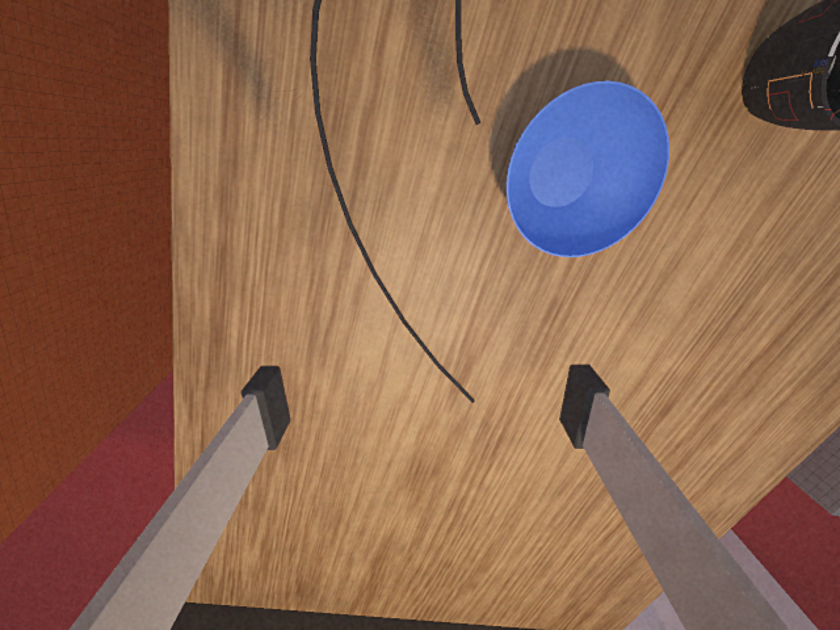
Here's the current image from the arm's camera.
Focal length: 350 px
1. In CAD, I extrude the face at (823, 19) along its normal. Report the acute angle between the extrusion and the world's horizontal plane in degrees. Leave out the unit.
3
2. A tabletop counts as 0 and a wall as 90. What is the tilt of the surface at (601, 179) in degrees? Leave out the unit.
44
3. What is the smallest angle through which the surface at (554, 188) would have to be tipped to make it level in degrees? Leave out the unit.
0
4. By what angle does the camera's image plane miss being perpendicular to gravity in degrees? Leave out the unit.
26
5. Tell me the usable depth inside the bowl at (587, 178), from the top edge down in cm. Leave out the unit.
4.3
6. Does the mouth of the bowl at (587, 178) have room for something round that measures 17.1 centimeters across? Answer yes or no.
No
